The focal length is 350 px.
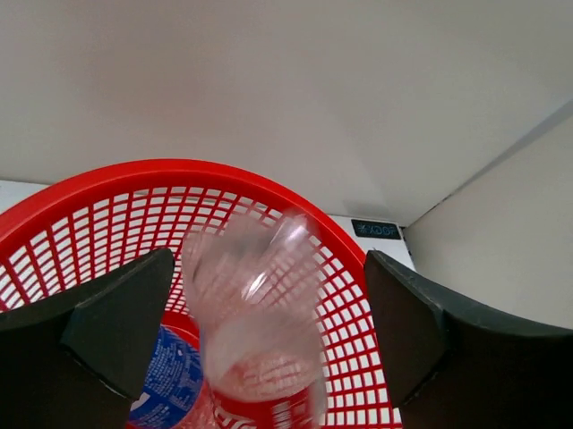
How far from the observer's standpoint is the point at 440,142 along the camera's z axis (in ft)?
1.660

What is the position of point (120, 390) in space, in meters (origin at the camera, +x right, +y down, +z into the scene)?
(-0.047, 0.051, 0.103)

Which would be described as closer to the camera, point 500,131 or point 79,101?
point 79,101

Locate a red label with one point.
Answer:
(267, 413)

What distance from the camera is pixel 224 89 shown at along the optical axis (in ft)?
1.208

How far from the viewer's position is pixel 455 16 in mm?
350

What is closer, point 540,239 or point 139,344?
point 139,344

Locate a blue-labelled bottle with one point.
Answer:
(170, 380)

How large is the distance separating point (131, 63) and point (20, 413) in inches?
12.93

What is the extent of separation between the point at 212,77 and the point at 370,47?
0.165 metres

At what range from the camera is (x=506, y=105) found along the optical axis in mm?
464

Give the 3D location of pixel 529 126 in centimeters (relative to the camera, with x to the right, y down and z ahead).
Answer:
(36.4, -13.4, 50.7)

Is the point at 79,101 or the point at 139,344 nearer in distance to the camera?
the point at 139,344

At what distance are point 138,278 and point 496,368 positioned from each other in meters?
0.101

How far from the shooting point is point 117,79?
335 millimetres

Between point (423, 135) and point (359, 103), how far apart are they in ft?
0.413

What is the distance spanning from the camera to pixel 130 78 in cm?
33.6

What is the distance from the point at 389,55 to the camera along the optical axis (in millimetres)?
373

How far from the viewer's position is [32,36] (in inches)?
11.48
